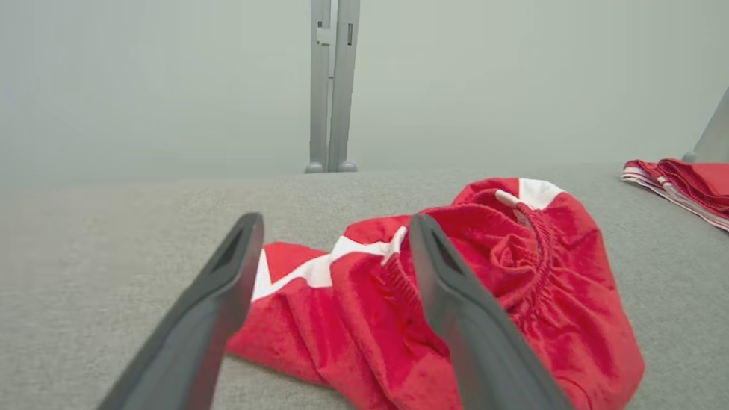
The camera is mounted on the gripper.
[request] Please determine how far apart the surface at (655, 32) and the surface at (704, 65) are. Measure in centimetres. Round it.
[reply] approximately 19 cm
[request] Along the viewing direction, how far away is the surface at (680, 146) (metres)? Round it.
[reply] approximately 1.00 m
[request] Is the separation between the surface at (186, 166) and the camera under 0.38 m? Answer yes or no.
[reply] no
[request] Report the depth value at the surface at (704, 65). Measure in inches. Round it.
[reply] approximately 35 in
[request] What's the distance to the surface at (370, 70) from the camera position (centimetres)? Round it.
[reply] approximately 68 cm
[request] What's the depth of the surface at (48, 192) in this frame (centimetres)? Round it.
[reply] approximately 34 cm
